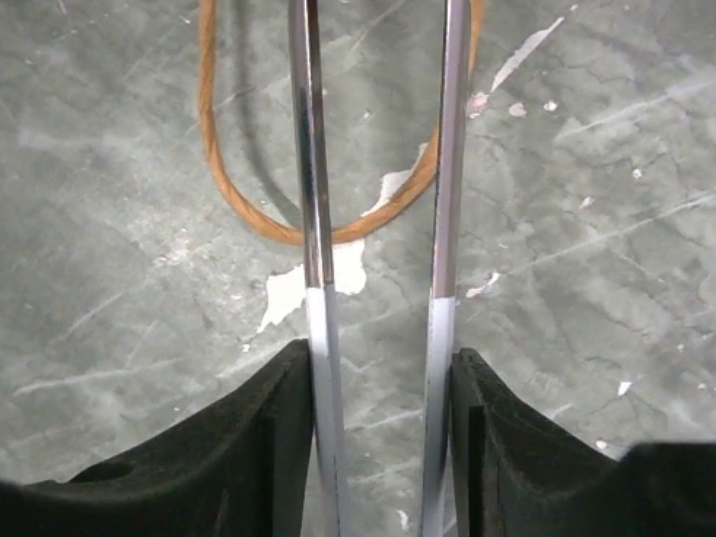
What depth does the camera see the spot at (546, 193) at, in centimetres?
approx. 16.7 cm
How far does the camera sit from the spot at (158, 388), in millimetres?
approx. 193 mm
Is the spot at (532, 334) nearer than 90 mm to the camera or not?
no
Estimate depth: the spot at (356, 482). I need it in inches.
approx. 7.3 in
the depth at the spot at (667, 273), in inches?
approx. 6.4 in
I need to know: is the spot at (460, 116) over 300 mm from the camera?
no
